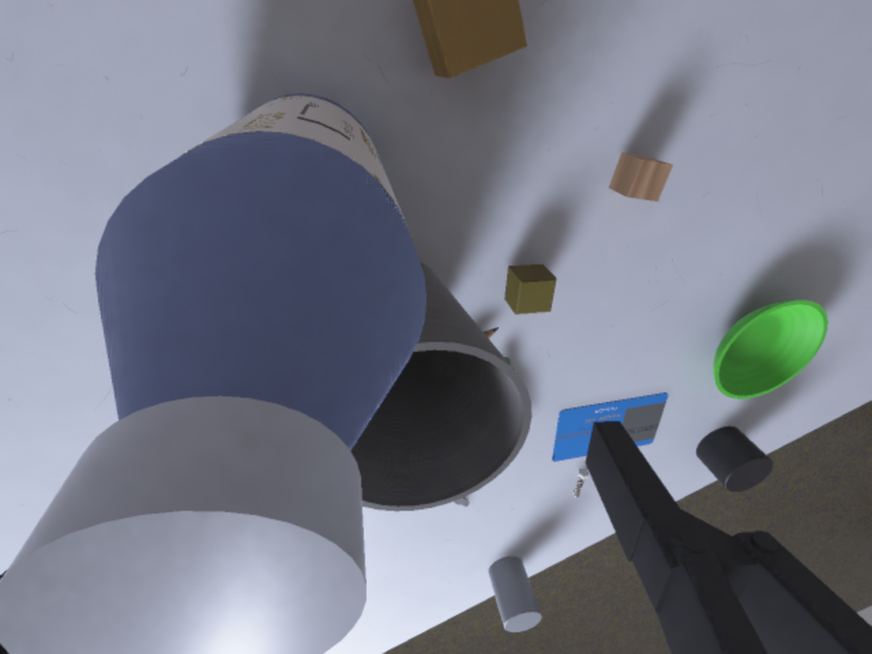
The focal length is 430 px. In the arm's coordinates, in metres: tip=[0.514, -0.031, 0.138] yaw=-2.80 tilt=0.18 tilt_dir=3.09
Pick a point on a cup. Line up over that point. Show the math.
Cup: pixel (443, 416)
Where the gripper would land: (380, 281)
Error right in the picture ≈ 0.022 m
Error up in the picture ≈ -0.045 m
Picture right, in the arm's axes = (cos(yaw), sin(yaw)) = (cos(-2.80), sin(-2.80)) = (-0.942, -0.335)
Picture up, in the arm's axes = (-sin(yaw), cos(yaw)) = (0.335, -0.942)
Move = error right × picture right + error up × picture up = 0.022 × (-0.942, -0.335) + (-0.045) × (0.335, -0.942) = (-0.036, 0.035) m
Target = tip + move = (0.514, -0.031) + (-0.036, 0.035) = (0.478, 0.004) m
Length of the move = √((-0.036)² + 0.035²) = 0.050 m
Lined up before moving (within 0.02 m)? 0.050 ≥ 0.02, so no
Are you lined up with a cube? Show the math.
Cube: pixel (469, 33)
Where the gripper would land: (380, 281)
Error right in the picture ≈ 0.038 m
Error up in the picture ≈ 0.106 m
Picture right, in the arm's axes = (cos(yaw), sin(yaw)) = (cos(-2.80), sin(-2.80)) = (-0.942, -0.335)
Picture up, in the arm's axes = (-sin(yaw), cos(yaw)) = (0.335, -0.942)
Move = error right × picture right + error up × picture up = 0.038 × (-0.942, -0.335) + 0.106 × (0.335, -0.942) = (0.000, -0.113) m
Target = tip + move = (0.514, -0.031) + (0.000, -0.113) = (0.514, -0.144) m
Length of the move = √(0.000² + (-0.113)²) = 0.113 m
Lined up (within 0.02 m)? 0.113 ≥ 0.02, so no
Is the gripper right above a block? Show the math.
Block: pixel (529, 289)
Where the gripper would land: (380, 281)
Error right in the picture ≈ 0.076 m
Error up in the picture ≈ -0.004 m
Picture right, in the arm's axes = (cos(yaw), sin(yaw)) = (cos(-2.80), sin(-2.80)) = (-0.942, -0.335)
Picture up, in the arm's axes = (-sin(yaw), cos(yaw)) = (0.335, -0.942)
Move = error right × picture right + error up × picture up = 0.076 × (-0.942, -0.335) + (-0.004) × (0.335, -0.942) = (-0.073, -0.022) m
Target = tip + move = (0.514, -0.031) + (-0.073, -0.022) = (0.441, -0.053) m
Length of the move = √((-0.073)² + (-0.022)²) = 0.076 m
Lined up (within 0.02 m)? 0.076 ≥ 0.02, so no
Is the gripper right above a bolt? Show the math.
Bolt: pixel (581, 481)
Where the gripper would land: (380, 281)
Error right in the picture ≈ 0.147 m
Error up in the picture ≈ -0.191 m
Picture right, in the arm's axes = (cos(yaw), sin(yaw)) = (cos(-2.80), sin(-2.80)) = (-0.942, -0.335)
Picture up, in the arm's axes = (-sin(yaw), cos(yaw)) = (0.335, -0.942)
Move = error right × picture right + error up × picture up = 0.147 × (-0.942, -0.335) + (-0.191) × (0.335, -0.942) = (-0.202, 0.131) m
Target = tip + move = (0.514, -0.031) + (-0.202, 0.131) = (0.312, 0.100) m
Length of the move = √((-0.202)² + 0.131²) = 0.241 m
Lined up (within 0.02 m)? 0.241 ≥ 0.02, so no
